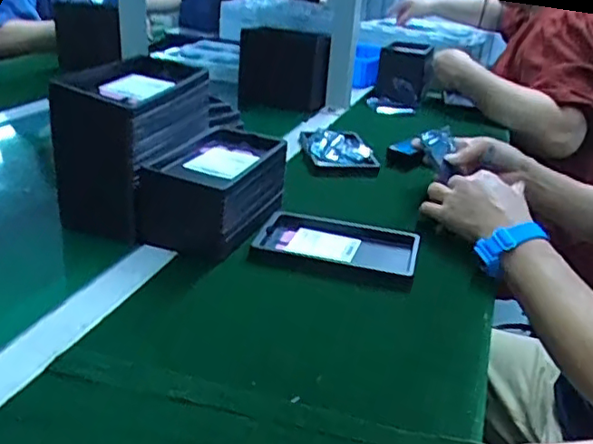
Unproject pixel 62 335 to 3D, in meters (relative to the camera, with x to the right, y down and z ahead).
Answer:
(-0.181, 0.088, 0.462)

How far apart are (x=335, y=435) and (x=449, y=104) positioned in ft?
2.73

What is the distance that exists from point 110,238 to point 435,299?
12.84 inches

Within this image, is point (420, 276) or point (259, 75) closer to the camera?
point (420, 276)

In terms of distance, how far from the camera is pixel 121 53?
3.802ft

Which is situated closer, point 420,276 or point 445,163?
point 420,276

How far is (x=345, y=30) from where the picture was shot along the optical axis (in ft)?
3.27

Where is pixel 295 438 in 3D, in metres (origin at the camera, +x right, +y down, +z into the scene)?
(-0.001, 0.139, 0.384)

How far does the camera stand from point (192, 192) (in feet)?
1.80

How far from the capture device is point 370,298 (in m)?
0.54

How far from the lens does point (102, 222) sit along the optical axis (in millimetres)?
599

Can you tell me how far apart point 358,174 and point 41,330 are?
1.456ft

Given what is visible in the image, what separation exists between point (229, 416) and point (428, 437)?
130mm

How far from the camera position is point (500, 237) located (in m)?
0.55

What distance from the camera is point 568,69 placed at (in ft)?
3.06

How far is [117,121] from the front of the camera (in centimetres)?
54.0

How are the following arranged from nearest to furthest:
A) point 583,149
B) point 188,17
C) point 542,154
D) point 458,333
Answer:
point 458,333 < point 542,154 < point 583,149 < point 188,17

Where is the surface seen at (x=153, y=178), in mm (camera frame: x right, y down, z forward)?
(-133, -41, 558)

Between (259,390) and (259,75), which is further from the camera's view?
(259,75)

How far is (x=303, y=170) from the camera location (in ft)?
2.68

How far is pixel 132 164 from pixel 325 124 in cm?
53.5

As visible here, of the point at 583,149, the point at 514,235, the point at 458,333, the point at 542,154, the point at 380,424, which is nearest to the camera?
the point at 380,424

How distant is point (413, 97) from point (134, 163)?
0.63 metres
